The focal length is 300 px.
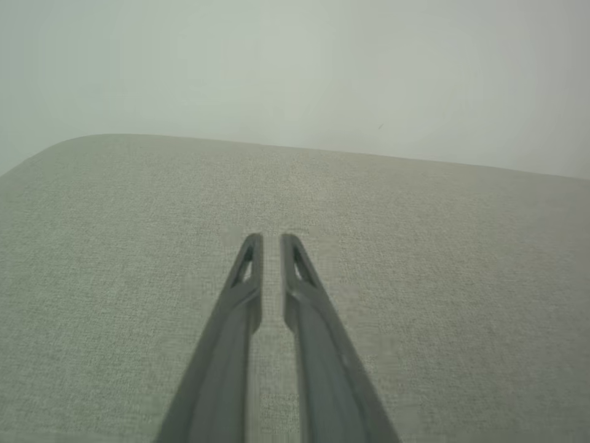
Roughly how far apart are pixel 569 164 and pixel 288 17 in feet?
2.339

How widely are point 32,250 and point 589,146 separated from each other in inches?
40.38

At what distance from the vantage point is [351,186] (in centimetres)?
36.0

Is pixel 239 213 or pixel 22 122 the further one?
pixel 22 122

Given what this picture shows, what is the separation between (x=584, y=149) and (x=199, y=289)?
906 mm

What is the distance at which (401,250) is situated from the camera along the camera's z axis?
0.897 ft

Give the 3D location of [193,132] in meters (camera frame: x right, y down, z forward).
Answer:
(-0.212, -0.188, 0.619)

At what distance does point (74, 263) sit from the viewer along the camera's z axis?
0.212 meters

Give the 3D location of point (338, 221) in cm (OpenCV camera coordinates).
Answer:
(4.1, 0.0, 29.3)

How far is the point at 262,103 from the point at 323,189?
346 mm

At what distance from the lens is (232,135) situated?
63.3 centimetres

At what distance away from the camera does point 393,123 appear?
656 mm

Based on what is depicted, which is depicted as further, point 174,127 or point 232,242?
point 174,127

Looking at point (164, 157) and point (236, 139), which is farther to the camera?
point (236, 139)

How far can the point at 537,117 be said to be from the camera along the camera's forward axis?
0.673 metres

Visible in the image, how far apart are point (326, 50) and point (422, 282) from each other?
1.591 feet

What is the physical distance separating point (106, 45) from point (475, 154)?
2.579ft

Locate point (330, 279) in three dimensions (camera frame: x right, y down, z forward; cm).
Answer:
(2.7, 4.4, 23.5)

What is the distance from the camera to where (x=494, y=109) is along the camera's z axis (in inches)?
25.84

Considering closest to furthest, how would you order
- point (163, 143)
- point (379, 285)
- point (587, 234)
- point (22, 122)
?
point (379, 285), point (587, 234), point (163, 143), point (22, 122)

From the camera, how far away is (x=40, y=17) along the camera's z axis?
478mm

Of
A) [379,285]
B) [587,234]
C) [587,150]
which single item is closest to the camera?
[379,285]

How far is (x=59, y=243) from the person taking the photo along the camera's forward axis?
22.7 cm
